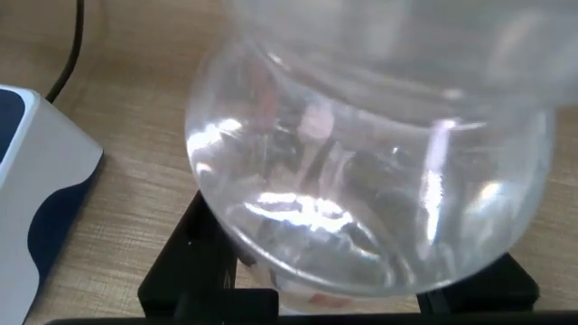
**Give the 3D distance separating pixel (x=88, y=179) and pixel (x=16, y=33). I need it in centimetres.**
16.4 centimetres.

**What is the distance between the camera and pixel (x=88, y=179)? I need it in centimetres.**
18.5 centimetres.

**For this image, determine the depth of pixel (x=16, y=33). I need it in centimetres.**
24.3 centimetres.

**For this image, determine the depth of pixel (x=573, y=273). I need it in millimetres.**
201 millimetres.

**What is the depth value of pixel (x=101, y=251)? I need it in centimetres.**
18.1 centimetres.

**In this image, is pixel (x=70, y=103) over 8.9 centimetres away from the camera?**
Yes.

